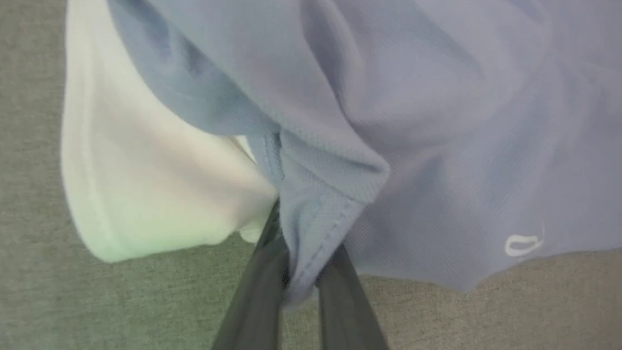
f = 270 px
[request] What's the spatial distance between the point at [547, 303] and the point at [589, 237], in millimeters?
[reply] Close to 45 mm.
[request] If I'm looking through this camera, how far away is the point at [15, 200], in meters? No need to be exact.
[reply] The camera is 0.09 m from the point at [15, 200].
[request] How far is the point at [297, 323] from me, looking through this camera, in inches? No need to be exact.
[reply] Its depth is about 4 in.
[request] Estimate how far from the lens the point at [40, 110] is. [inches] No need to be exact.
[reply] Looks like 4 in.
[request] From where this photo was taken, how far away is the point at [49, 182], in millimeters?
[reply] It's roughly 91 mm from the lens.
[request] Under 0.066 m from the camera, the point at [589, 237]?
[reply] no
